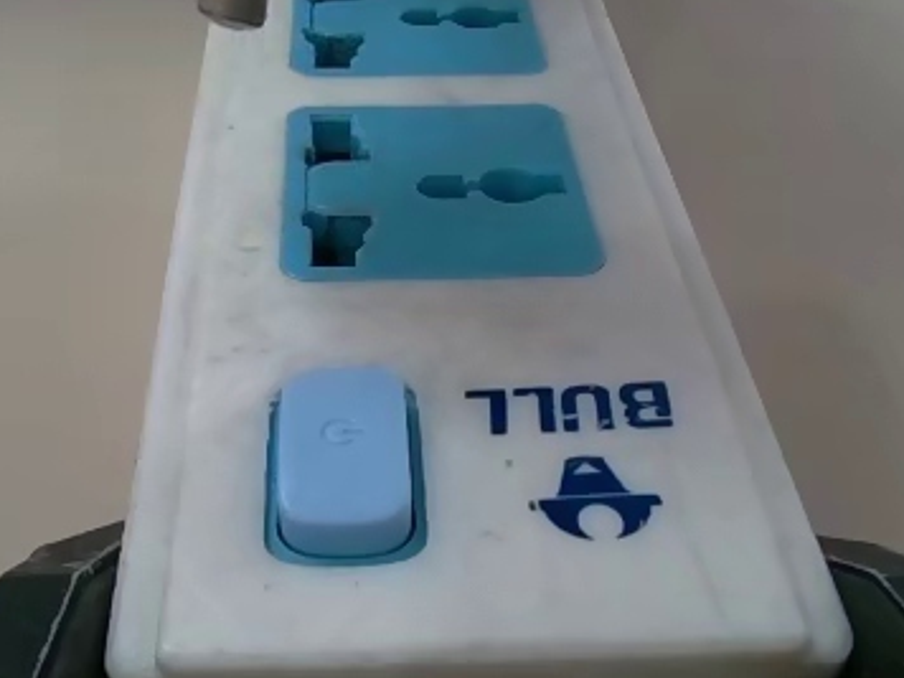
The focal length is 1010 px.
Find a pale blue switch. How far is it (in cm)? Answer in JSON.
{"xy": [344, 453], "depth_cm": 7.6}
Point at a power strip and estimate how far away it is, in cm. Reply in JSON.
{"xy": [473, 554], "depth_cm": 7.5}
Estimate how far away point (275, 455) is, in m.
0.077
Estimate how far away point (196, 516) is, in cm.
7.6
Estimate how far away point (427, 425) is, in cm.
8.2
